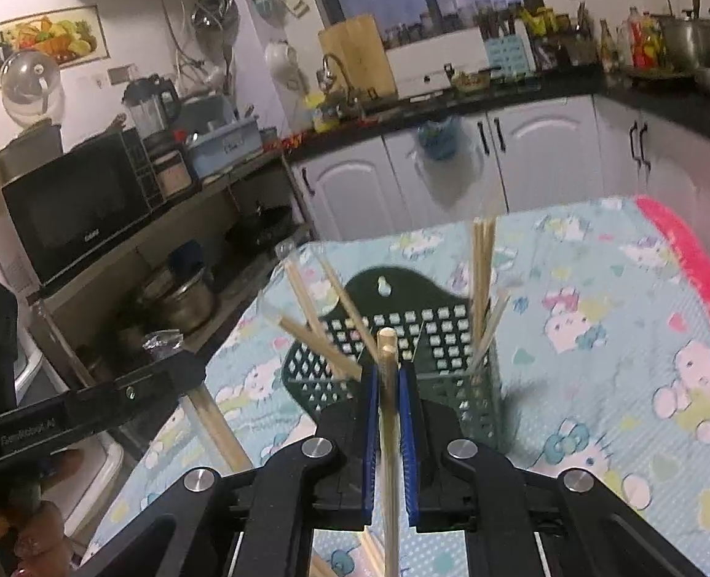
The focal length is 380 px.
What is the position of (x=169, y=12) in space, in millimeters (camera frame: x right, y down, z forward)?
(-922, -1293, 1278)

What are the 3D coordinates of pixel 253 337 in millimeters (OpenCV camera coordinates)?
(-174, 83, 626)

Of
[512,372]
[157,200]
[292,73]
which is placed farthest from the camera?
[292,73]

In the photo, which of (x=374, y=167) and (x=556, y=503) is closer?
(x=556, y=503)

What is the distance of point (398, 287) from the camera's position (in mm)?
317

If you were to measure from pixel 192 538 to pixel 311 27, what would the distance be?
2.167m

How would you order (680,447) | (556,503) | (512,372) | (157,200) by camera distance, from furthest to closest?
(157,200) > (512,372) > (680,447) > (556,503)

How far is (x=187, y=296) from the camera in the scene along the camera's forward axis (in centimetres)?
103.5

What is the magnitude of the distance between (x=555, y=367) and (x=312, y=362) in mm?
245

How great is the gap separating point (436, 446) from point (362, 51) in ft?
6.501

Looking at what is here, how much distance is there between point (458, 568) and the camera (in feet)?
0.705

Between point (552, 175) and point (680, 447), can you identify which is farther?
point (552, 175)

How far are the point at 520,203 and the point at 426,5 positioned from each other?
1190 mm

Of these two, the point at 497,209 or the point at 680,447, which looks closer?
the point at 680,447

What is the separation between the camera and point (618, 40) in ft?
3.595

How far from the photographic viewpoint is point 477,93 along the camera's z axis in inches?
51.70

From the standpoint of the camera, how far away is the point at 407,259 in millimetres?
666

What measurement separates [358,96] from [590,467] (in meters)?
1.843

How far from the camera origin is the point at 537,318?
414 mm

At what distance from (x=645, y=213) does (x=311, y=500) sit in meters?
0.683

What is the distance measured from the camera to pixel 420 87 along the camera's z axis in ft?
5.530

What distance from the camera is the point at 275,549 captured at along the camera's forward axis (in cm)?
5.2

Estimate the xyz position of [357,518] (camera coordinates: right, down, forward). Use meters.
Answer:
(0.000, 0.047, 0.066)
